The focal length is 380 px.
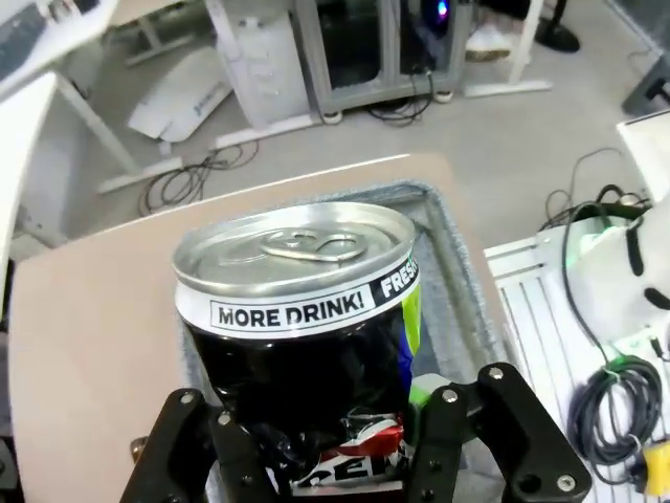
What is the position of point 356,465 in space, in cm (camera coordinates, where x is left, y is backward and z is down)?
(-0.6, -9.6, 5.8)

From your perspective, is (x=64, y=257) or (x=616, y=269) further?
(x=64, y=257)

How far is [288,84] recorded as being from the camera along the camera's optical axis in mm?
1413

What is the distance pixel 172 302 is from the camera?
36.7 centimetres

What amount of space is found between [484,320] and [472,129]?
4.582 feet

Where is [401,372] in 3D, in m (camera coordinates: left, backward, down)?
(-0.018, -0.101, 0.032)

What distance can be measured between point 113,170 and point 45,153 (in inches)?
15.66

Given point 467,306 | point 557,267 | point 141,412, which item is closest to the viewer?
point 467,306

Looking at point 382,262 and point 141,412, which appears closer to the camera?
point 382,262

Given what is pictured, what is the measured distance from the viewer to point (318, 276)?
8.6 cm

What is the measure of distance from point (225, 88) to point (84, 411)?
1627mm

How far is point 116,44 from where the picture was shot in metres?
1.985

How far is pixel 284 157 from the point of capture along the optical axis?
1.471m

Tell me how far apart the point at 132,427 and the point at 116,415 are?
0.023m

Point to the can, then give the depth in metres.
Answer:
[305,315], 0.084 metres

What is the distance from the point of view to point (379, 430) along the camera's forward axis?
98mm

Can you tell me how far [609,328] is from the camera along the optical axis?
39.2cm

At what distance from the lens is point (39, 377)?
0.342 metres
